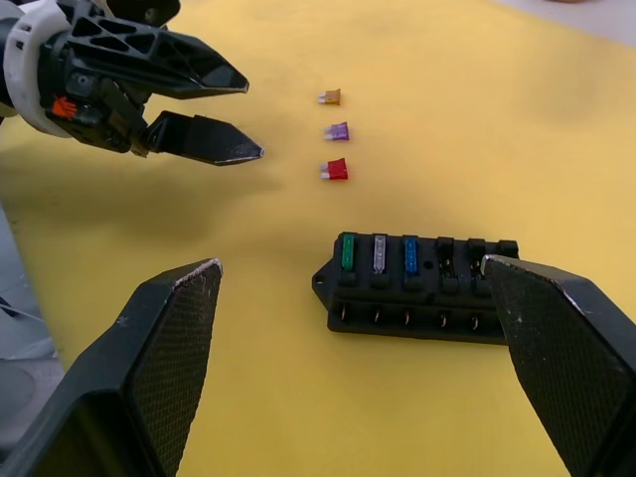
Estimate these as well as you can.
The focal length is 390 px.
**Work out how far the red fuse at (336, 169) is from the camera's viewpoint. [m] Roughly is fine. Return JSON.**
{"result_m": 0.26}

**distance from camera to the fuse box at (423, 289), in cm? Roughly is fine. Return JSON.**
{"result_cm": 18}

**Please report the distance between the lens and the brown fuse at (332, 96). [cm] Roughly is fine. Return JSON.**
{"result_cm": 32}

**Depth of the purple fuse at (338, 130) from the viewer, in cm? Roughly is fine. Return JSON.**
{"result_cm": 29}

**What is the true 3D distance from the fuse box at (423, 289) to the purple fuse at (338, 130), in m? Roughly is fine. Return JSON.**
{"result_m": 0.15}

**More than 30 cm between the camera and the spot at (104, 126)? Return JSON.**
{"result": false}

